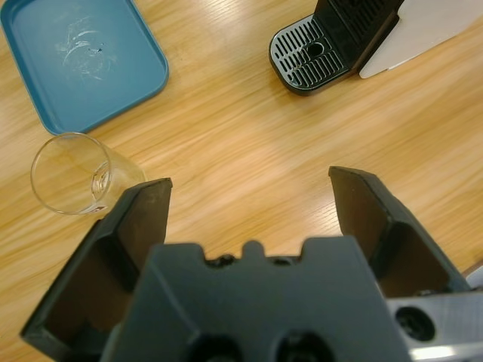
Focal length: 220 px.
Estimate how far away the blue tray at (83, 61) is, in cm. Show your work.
True size: about 17.3 cm
Edge pixels: (21, 77), (144, 21)
Apparent size = sqrt((144 - 21)^2 + (77 - 21)^2) = 135 px
Distance from the camera = focal length * true size / apparent size = 220 * 17.3 / 135 = 28.2 cm
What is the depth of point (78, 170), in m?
0.272
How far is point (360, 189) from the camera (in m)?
0.095
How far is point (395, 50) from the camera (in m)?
0.239
